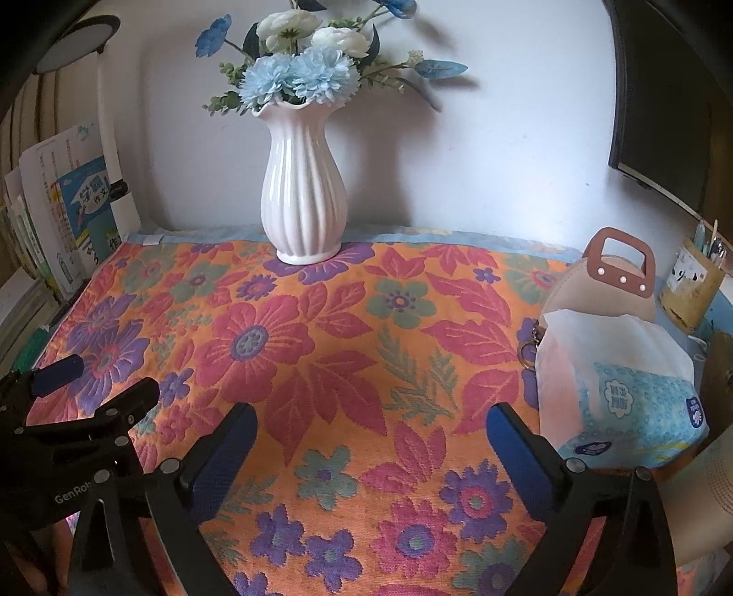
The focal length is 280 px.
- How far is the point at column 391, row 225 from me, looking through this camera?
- approx. 36.5 cm
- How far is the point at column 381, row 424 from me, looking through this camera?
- approx. 15.5 cm
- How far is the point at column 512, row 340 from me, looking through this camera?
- approx. 20.2 cm
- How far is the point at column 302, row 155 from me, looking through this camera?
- approx. 21.7 cm
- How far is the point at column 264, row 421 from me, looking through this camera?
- approx. 15.4 cm
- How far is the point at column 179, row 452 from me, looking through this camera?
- approx. 13.1 cm
